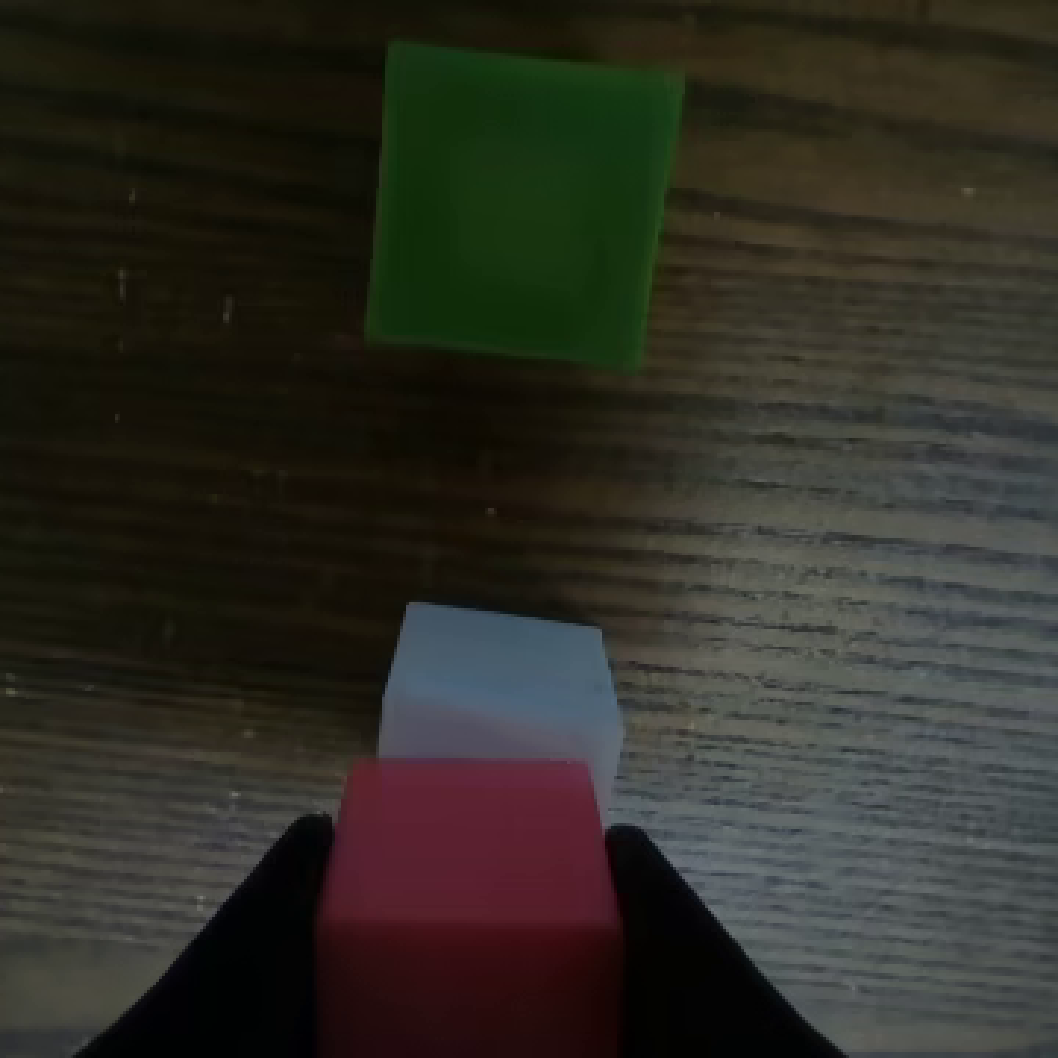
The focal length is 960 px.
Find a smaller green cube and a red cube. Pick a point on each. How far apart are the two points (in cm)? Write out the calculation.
Smaller green cube: at (524, 166), depth ≈ 8.3 cm
Red cube: at (465, 900), depth ≈ 8.2 cm
Gap in the image plane ≈ 6.4 cm
Depth gap = 8.3 − 8.2 = 0.1 cm
Total distance = √(gap in the image plane² + depth gap²) = √(6.4² + 0.1²) = 6.4 cm
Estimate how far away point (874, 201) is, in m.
0.107
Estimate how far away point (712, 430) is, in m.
0.116
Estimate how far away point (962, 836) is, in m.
0.130
